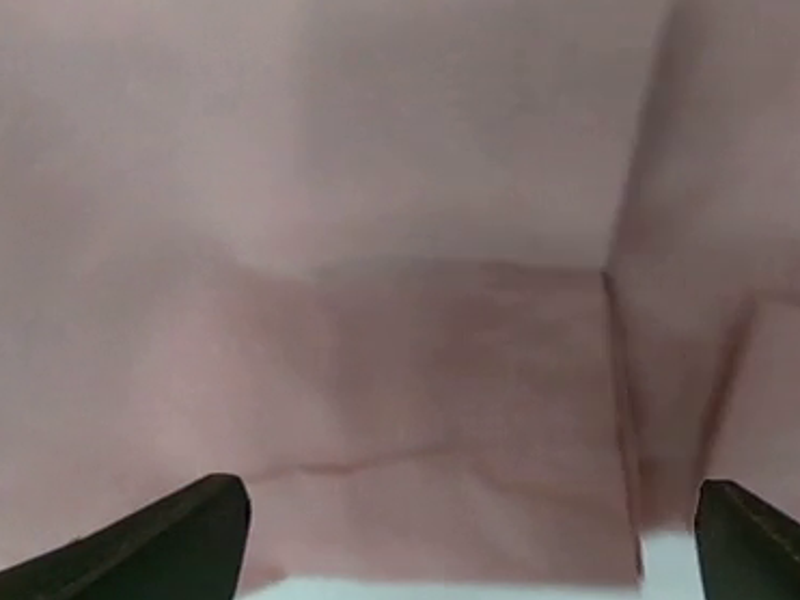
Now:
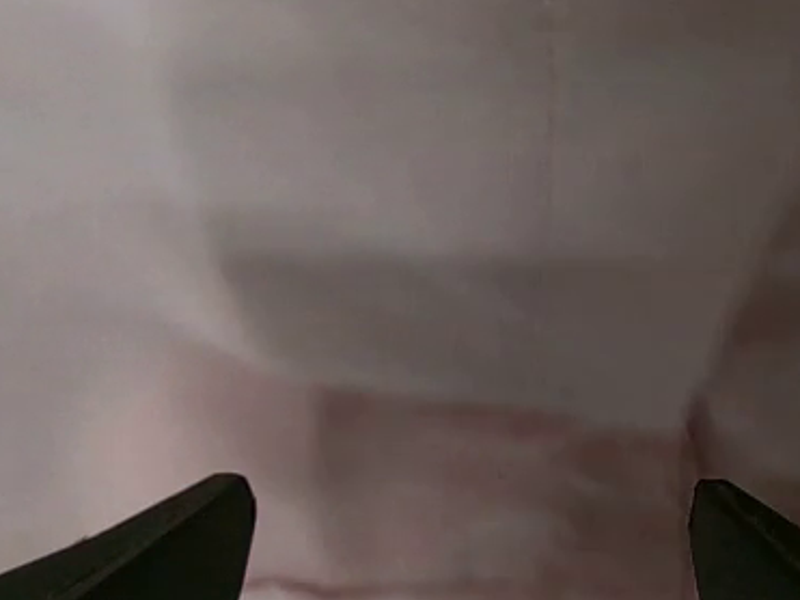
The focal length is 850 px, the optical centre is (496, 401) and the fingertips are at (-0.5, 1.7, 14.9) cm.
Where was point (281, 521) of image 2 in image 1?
[303, 406]
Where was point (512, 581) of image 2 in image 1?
[488, 433]
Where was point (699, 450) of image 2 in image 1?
[616, 310]
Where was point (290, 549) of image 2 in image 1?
[310, 435]
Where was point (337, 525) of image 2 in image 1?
[349, 399]
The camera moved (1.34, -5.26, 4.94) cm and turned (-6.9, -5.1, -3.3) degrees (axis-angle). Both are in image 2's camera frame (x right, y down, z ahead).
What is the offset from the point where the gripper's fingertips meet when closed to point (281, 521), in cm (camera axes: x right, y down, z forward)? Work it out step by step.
In image 1: (303, 406)
Lens distortion: small
With the camera's turn undone = (303, 406) rotated by (6.9, 5.1, 3.3) degrees = (383, 295)
Shift in y = 295 - 521 = -226 px
Pixels from centre = 295 - 401 = -106 px
Depth = (focal length · move down - pixels from centre · move ahead) / shift = (850 · (-5.26) - (-106) · 4.94) / (-226) = (-4471 - (-523.64)) / (-226) = -3947.36 / (-226) = 17.5 cm
Right of the camera = (x - centre x) · depth / focal length = (281 - 496) · 17.5 / 850 = -4.4 cm
Down from the camera = (y - centre y) · depth / focal length = (521 - 401) · 17.5 / 850 = 2.5 cm
Offset = (right, down, depth) - fingertips = (-4.4, 2.5, 17.5) - (-0.5, 1.7, 14.9) = (-3.9, 0.8, 2.6) cm
Between the fingers? no
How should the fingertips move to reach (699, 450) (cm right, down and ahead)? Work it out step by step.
In image 1: (616, 310)
Lens distortion: small
With the camera's turn undone = (616, 310) rotated by (6.9, 5.1, 3.3) degrees = (706, 212)
Shift in y = 212 - 450 = -238 px
Pixels from centre = 212 - 401 = -189 px
Depth = (focal length · move down - pixels from centre · move ahead) / shift = (850 · (-5.26) - (-189) · 4.94) / (-238) = (-4471 - (-933.66)) / (-238) = -3537.34 / (-238) = 14.9 cm
Right of the camera = (x - centre x) · depth / focal length = (699 - 496) · 14.9 / 850 = 3.6 cm
Down from the camera = (y - centre y) · depth / focal length = (450 - 401) · 14.9 / 850 = 0.9 cm
Offset = (right, down, depth) - fingertips = (3.6, 0.9, 14.9) - (-0.5, 1.7, 14.9) = (4.1, -0.8, 0.0) cm
Between the fingers? maybe
